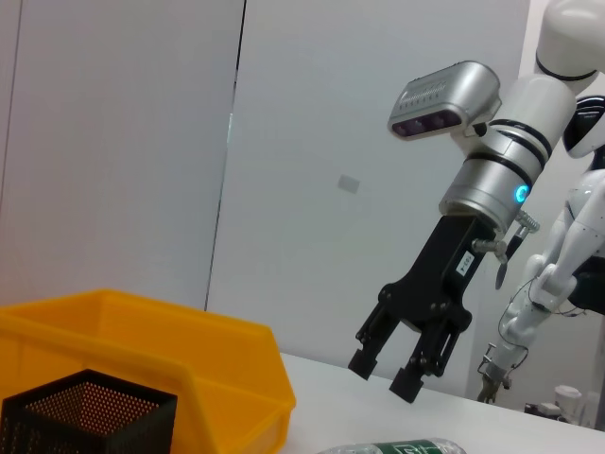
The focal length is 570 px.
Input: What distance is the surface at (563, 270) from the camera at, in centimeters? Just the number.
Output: 181.4
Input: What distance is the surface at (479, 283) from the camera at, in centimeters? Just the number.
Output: 80.0
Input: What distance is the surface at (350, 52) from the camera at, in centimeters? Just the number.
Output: 84.1
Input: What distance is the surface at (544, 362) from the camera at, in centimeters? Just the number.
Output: 231.6
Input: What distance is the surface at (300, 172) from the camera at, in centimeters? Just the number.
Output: 86.2
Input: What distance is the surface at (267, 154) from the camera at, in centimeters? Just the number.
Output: 87.5
